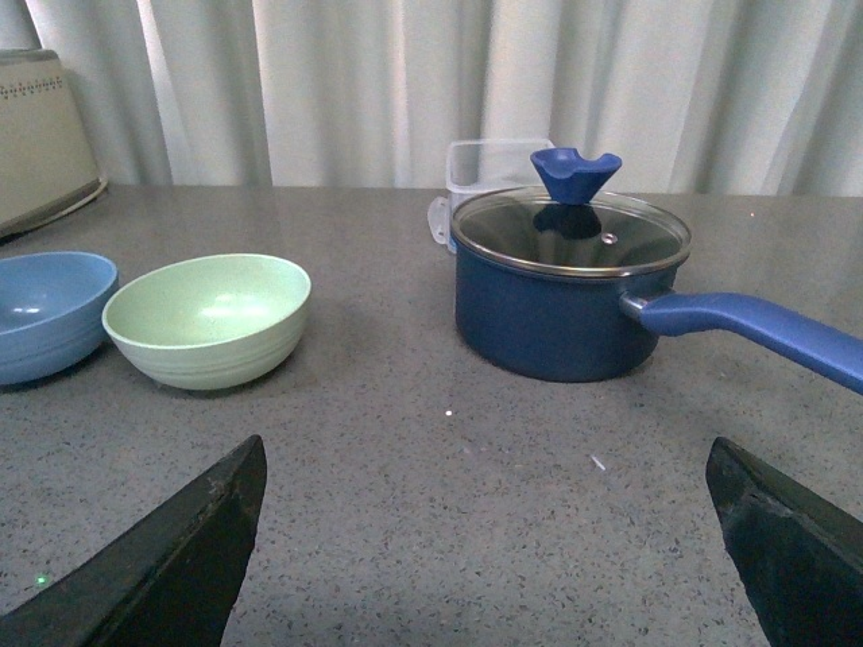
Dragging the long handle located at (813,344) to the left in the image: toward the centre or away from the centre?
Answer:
toward the centre
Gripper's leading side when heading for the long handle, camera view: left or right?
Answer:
right
